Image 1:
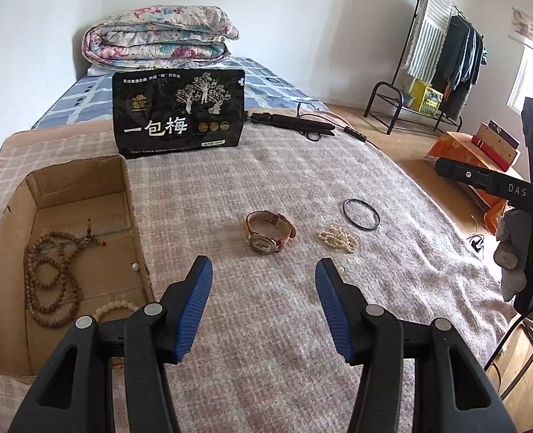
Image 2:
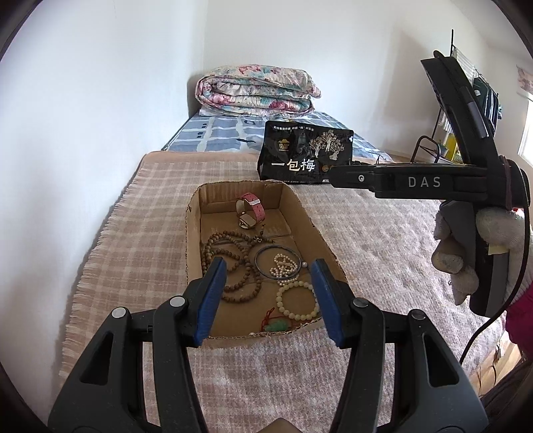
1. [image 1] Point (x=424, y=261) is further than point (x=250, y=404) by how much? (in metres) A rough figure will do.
0.16 metres
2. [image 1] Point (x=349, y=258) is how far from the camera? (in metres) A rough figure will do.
0.31 metres
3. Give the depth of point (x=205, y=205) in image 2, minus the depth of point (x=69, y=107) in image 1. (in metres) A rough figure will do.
-0.17 metres
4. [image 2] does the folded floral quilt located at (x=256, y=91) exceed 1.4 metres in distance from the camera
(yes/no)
no
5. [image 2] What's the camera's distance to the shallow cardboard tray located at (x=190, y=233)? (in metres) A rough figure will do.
0.27 metres
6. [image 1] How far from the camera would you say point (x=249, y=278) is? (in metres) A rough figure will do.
0.26 metres
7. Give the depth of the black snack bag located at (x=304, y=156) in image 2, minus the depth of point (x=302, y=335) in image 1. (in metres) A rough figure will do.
0.24 metres
